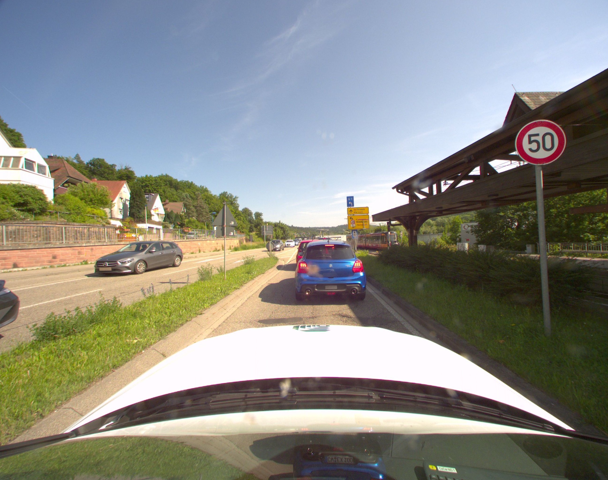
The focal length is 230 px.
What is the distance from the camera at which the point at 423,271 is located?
8.19m

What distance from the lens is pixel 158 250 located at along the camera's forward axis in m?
11.9

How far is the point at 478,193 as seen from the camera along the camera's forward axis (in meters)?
6.15

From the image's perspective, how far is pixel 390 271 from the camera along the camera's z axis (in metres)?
8.54

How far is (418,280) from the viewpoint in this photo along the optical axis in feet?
22.7

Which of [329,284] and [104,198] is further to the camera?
[104,198]

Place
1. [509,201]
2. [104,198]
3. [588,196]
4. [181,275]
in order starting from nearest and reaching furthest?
[509,201] → [181,275] → [588,196] → [104,198]

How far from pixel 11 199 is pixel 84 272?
11613 millimetres

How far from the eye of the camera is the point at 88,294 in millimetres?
6888

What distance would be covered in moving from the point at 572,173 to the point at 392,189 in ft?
29.0

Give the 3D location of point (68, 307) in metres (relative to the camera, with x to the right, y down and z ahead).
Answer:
(-5.58, 1.58, 5.54)

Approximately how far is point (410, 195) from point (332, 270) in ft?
31.5

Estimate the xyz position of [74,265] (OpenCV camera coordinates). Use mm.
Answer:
(-13716, 1476, 13934)

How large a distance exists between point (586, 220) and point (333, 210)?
68.1 ft

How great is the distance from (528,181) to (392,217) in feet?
24.3

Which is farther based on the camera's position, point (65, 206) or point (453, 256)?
point (65, 206)

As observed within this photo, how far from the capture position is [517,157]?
3.05 meters

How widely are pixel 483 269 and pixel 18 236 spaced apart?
26.7 metres

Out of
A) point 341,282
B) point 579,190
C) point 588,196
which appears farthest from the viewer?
point 588,196

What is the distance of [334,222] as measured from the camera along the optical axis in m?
19.5

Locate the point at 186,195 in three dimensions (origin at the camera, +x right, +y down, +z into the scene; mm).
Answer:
(-37402, -13940, 73704)

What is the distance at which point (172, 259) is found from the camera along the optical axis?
43.3ft

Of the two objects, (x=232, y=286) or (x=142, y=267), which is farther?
(x=142, y=267)
